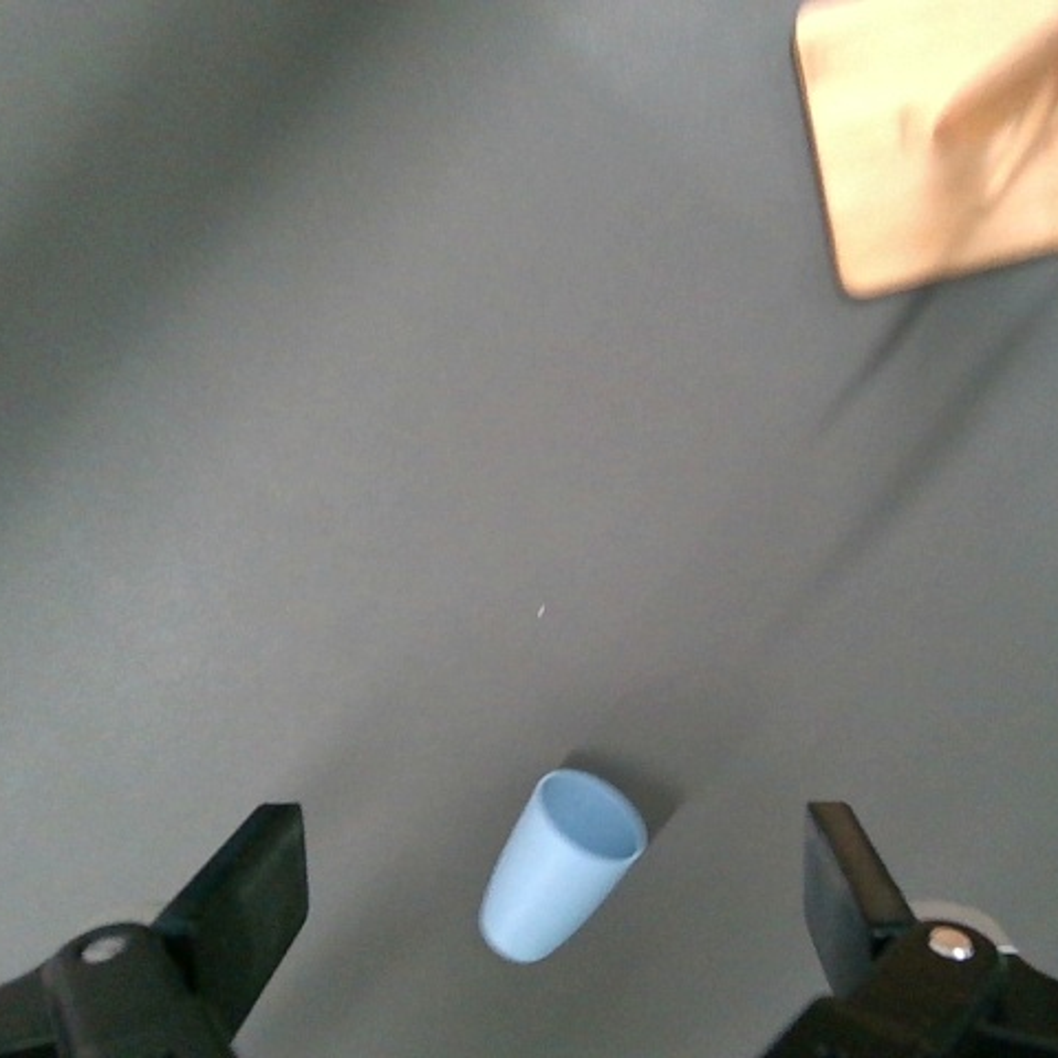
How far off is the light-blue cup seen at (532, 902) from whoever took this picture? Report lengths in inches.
Approx. 20.8in.

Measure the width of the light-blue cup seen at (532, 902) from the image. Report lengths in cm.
Approx. 7.0cm.

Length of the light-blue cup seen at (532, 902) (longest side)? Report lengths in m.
Approx. 0.134m.

